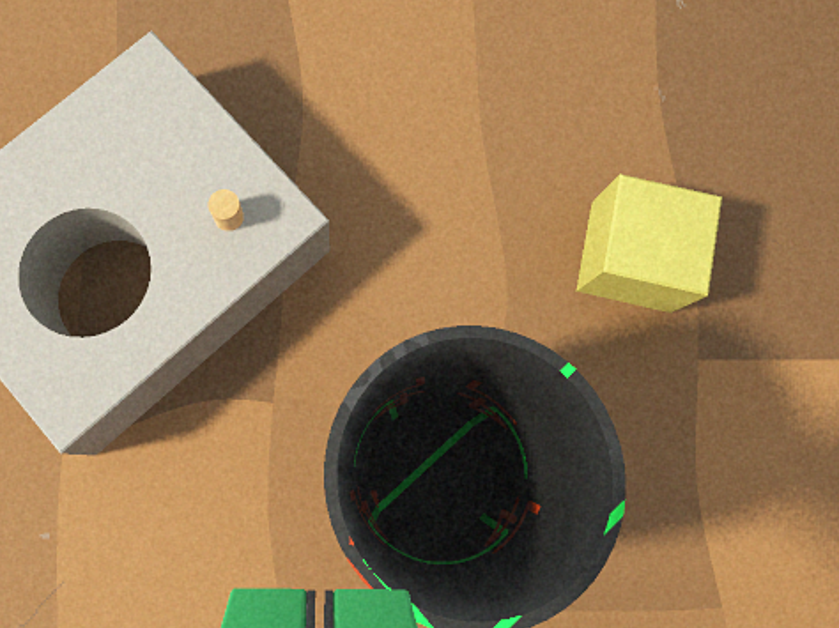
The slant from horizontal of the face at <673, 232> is 0 deg.
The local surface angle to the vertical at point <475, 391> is 9 deg.
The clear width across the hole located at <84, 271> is 1.2 inches.
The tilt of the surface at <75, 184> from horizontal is 0 deg.
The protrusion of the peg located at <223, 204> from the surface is 0.4 inches.
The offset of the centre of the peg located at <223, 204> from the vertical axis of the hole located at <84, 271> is 1.4 inches.
